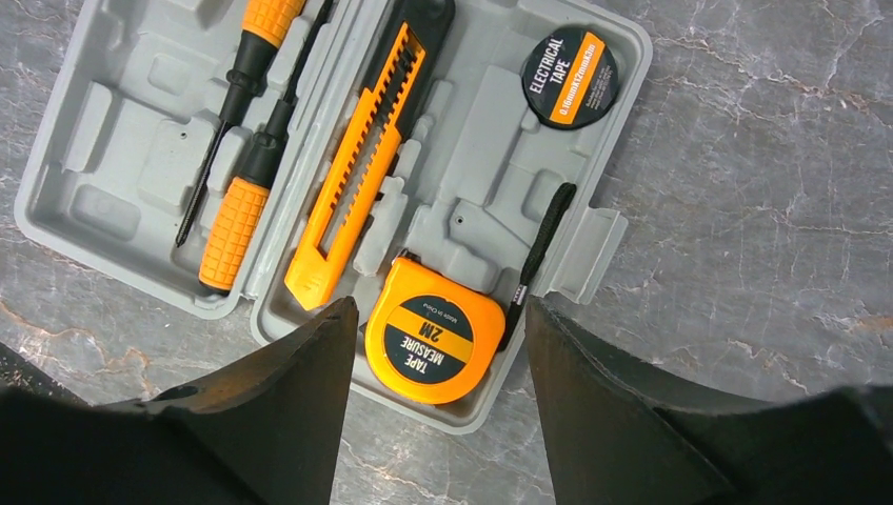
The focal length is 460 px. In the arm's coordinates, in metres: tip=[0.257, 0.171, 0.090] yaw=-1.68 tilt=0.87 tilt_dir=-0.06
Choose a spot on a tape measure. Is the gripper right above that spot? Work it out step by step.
Tape measure: at (435, 326)
Going straight down, the gripper lands at: (449, 290)
Gap right in the image ≈ -0.006 m
Gap up in the image ≈ -0.017 m
Image right, in the arm's axes = (cos(yaw), sin(yaw)) = (cos(-1.68), sin(-1.68)) = (-0.109, -0.994)
Image up, in the arm's axes = (-sin(yaw), cos(yaw)) = (0.994, -0.109)
Move = gap right × image right + gap up × image up = -0.006 × (-0.109, -0.994) + (-0.017) × (0.994, -0.109) = (-0.016, 0.008) m
New position = tip + move = (0.257, 0.171) + (-0.016, 0.008) = (0.241, 0.179) m
Distance to move = √((-0.016)² + 0.008²) = 0.018 m
Lined up (within 0.02 m)? 0.018 < 0.02, so yes
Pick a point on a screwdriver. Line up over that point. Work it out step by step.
Screwdriver: at (243, 204)
Going straight down, the gripper lands at: (449, 290)
Gap right in the image ≈ -0.095 m
Gap up in the image ≈ 0.040 m
Image right, in the arm's axes = (cos(yaw), sin(yaw)) = (cos(-1.68), sin(-1.68)) = (-0.109, -0.994)
Image up, in the arm's axes = (-sin(yaw), cos(yaw)) = (0.994, -0.109)
Move = gap right × image right + gap up × image up = -0.095 × (-0.109, -0.994) + 0.040 × (0.994, -0.109) = (0.050, 0.090) m
New position = tip + move = (0.257, 0.171) + (0.050, 0.090) = (0.307, 0.261) m
Distance to move = √(0.050² + 0.090²) = 0.103 m
Lined up to begin with (within 0.02 m)? 0.103 ≥ 0.02, so no
